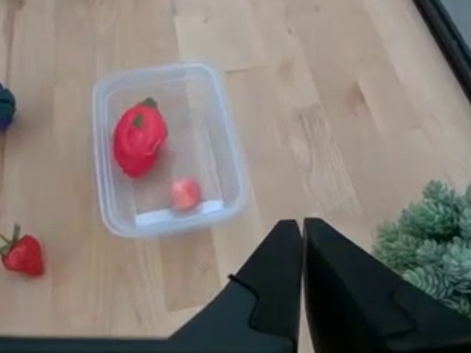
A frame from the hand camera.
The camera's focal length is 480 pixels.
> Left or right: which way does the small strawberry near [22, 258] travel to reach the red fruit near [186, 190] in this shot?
Right
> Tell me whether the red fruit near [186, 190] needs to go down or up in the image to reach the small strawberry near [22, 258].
Down
